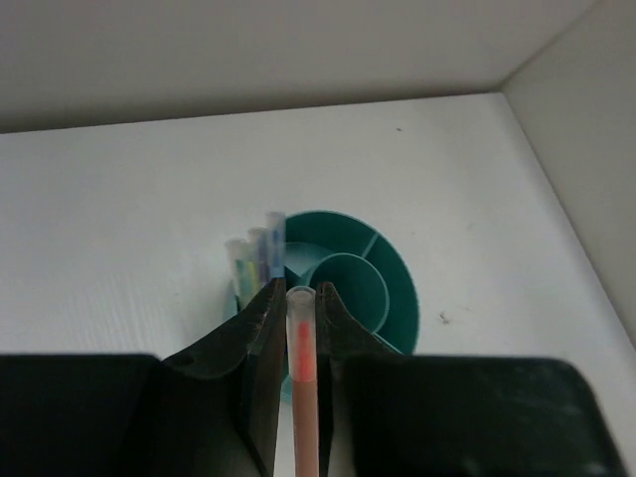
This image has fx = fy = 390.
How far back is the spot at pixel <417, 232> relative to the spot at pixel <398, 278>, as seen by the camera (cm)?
13.4

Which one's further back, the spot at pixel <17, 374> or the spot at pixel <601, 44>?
spot at pixel <601, 44>

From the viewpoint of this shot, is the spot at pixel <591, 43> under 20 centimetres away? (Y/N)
N

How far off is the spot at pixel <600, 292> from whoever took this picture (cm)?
54.5

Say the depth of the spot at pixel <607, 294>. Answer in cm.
54.8

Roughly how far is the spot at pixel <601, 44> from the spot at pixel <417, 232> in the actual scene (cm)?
33.7

